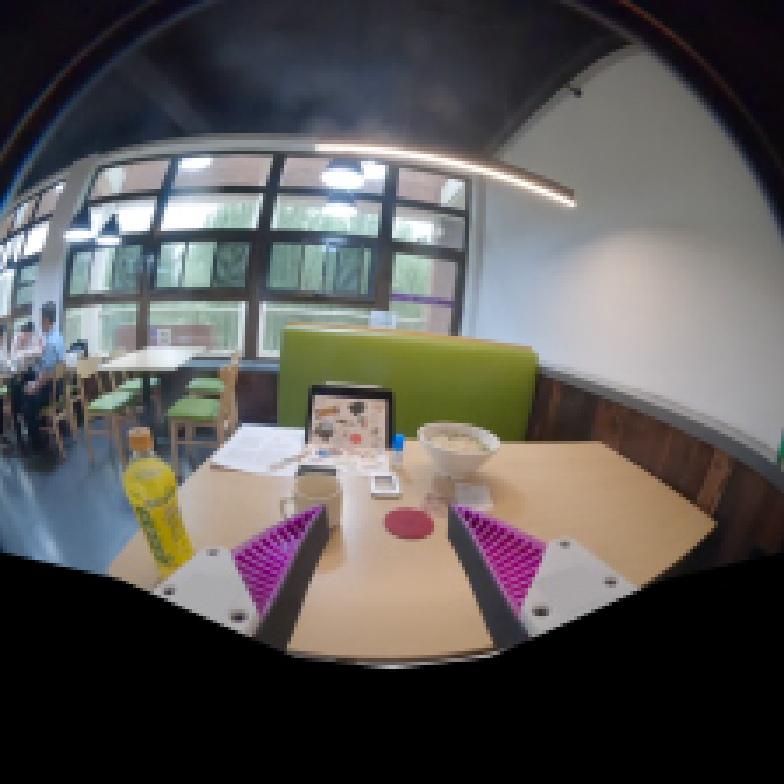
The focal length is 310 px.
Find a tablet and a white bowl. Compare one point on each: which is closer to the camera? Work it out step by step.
Tablet: at (337, 414), depth ≈ 87.3 cm
White bowl: at (449, 463), depth ≈ 66.0 cm
Compare the depths: 66.0 < 87.3
Closer: white bowl
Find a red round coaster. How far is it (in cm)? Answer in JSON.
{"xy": [407, 523], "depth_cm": 52.0}
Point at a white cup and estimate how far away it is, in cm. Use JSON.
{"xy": [313, 484], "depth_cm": 51.7}
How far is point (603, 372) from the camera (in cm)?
132.0
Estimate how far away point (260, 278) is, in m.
2.894
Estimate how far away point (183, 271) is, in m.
2.568
